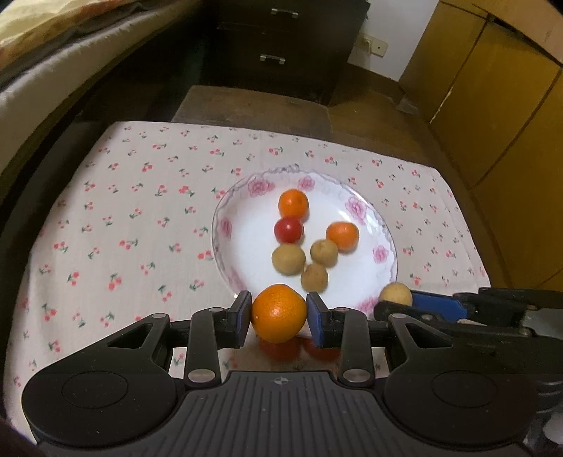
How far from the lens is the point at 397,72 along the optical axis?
1155 mm

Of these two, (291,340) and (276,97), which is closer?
(291,340)

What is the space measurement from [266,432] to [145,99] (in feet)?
2.01

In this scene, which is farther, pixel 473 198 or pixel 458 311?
pixel 473 198

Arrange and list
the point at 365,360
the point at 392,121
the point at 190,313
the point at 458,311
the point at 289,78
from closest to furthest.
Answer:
the point at 365,360, the point at 458,311, the point at 190,313, the point at 289,78, the point at 392,121

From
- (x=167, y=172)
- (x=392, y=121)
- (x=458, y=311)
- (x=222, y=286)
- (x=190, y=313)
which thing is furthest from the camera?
(x=392, y=121)

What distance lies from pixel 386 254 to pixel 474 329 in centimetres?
16.2

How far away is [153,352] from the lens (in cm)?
6.9

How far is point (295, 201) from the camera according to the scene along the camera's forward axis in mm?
268

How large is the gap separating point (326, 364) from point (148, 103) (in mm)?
594

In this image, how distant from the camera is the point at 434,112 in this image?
0.93 metres

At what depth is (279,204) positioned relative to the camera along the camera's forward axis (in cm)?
27.3

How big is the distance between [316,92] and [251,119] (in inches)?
27.78

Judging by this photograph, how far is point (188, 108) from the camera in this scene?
1.283 ft

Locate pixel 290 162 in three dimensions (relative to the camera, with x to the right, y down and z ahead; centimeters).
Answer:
(1.4, -10.0, 34.2)

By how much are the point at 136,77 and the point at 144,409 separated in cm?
54.7

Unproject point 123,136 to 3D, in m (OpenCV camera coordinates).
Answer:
(-0.226, -0.146, 0.309)

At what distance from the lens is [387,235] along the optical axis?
26.9cm

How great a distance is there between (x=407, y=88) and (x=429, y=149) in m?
0.42

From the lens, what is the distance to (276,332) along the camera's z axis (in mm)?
136

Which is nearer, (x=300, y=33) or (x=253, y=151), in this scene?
(x=253, y=151)

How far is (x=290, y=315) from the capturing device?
0.14m

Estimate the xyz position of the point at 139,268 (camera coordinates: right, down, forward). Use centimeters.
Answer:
(-13.0, 2.8, 21.8)
